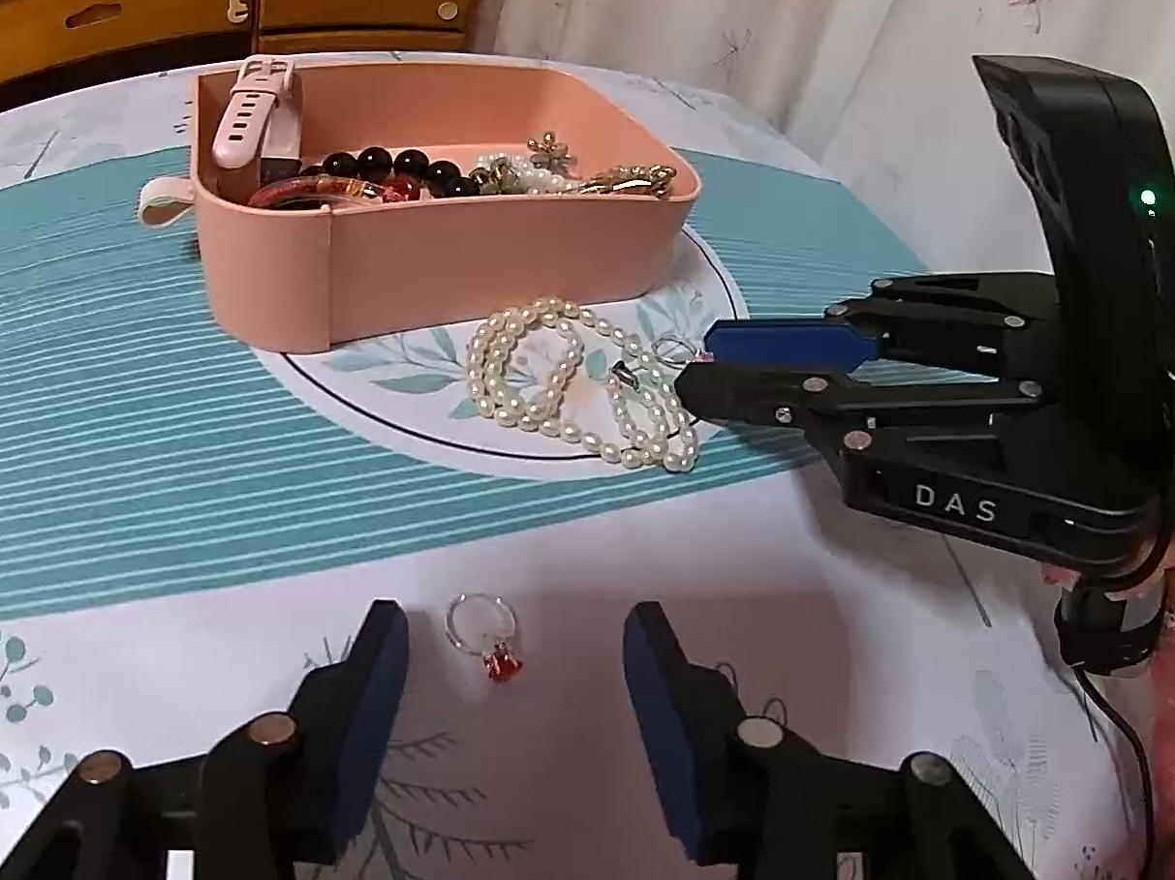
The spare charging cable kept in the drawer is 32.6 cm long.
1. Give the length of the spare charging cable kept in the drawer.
32.6 cm
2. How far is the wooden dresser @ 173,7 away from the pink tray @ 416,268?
841 mm.
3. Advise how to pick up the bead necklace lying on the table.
Lift gently, without pulling or snagging the strand
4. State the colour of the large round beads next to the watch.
The large round beads are black.
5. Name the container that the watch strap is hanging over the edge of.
The open jewelry box
